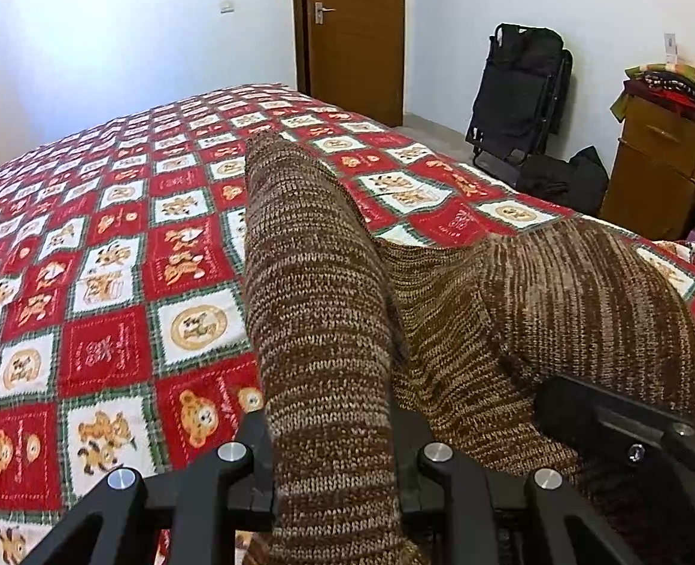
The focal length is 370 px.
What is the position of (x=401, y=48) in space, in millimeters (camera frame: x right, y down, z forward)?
(433, -1780, 2384)

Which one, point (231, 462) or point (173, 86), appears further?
point (173, 86)

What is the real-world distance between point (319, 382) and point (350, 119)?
80.7 centimetres

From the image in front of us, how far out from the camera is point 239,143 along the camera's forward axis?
26.36 inches

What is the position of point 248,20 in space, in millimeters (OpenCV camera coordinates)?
(-600, -1658, 1841)

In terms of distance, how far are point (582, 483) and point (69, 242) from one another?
567mm

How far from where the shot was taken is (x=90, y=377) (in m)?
0.24

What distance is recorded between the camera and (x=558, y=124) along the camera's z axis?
1565mm

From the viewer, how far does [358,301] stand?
102 mm

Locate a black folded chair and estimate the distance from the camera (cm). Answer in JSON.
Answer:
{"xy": [518, 94], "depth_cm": 162.8}

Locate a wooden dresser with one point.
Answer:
(685, 172)

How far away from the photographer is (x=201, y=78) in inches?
75.52

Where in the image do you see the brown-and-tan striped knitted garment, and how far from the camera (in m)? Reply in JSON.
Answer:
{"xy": [321, 329], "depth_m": 0.092}

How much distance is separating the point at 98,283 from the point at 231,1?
2.26 m

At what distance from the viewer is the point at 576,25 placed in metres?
1.22

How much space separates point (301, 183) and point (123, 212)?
1.485 ft

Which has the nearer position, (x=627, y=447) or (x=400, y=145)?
(x=627, y=447)

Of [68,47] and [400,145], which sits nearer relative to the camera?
[400,145]

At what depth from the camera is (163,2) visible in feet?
4.92

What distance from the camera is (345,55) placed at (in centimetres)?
221.4
